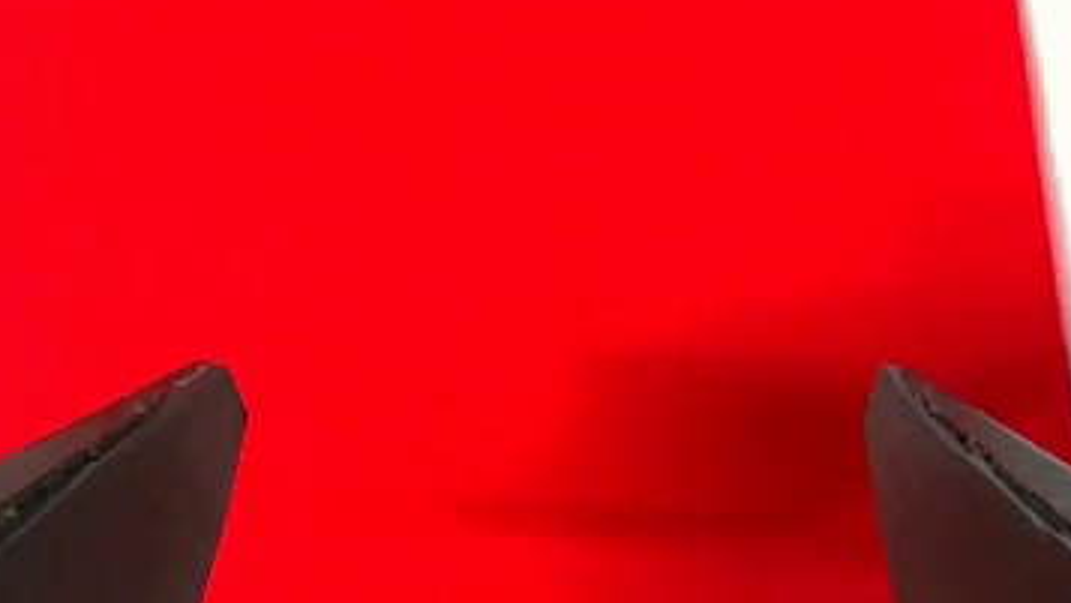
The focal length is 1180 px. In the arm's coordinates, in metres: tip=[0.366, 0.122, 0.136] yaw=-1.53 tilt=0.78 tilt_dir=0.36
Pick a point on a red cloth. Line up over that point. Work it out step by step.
Red cloth: pixel (469, 25)
Where the gripper would land: (738, 261)
Offset right in the picture ≈ -0.064 m
Offset up in the picture ≈ 0.053 m
Picture right, in the arm's axes = (cos(yaw), sin(yaw)) = (cos(-1.53), sin(-1.53)) = (0.041, -0.999)
Picture up, in the arm's axes = (-sin(yaw), cos(yaw)) = (0.999, 0.041)
Move = offset right × picture right + offset up × picture up = -0.064 × (0.041, -0.999) + 0.053 × (0.999, 0.041) = (0.050, 0.066) m
New position = tip + move = (0.366, 0.122) + (0.050, 0.066) = (0.416, 0.188) m
Distance to move = √(0.050² + 0.066²) = 0.083 m
Lined up before the move (within 0.02 m)? 0.083 ≥ 0.02, so no
